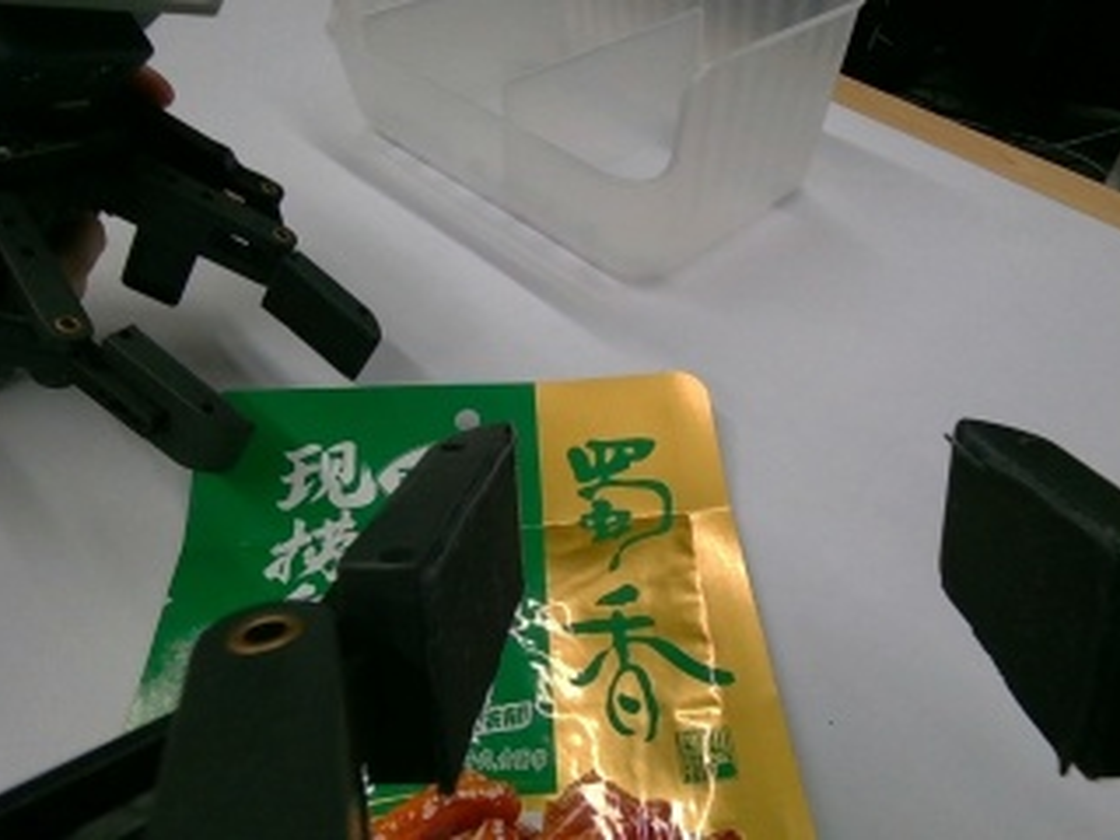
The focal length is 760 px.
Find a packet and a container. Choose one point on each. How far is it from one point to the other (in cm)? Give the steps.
Packet: at (628, 736), depth ≈ 18.9 cm
Container: at (621, 113), depth ≈ 37.2 cm
Offset in the image plane ≈ 22.9 cm
Depth offset = 37.2 - 18.9 = 18.3 cm
Distance = sqrt(offset in the image plane^2 + depth offset^2) = sqrt(22.9^2 + 18.3^2) = 29.3 cm
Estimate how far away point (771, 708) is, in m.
0.199
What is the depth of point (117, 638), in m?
0.210
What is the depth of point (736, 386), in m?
0.287
